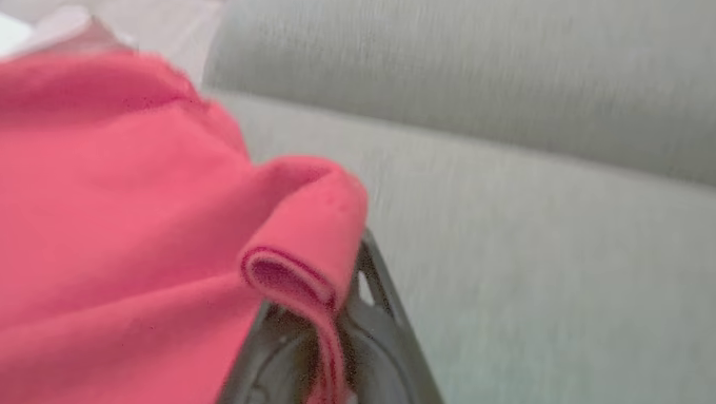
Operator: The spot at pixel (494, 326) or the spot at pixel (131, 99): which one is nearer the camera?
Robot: The spot at pixel (494, 326).
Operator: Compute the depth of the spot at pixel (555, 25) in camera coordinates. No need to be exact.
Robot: ~37 centimetres.
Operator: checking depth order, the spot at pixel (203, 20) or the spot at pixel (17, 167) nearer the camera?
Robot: The spot at pixel (17, 167).
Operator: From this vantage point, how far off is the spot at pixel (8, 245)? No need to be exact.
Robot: ~16 centimetres.
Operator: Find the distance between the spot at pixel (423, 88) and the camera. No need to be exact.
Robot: ~37 centimetres.
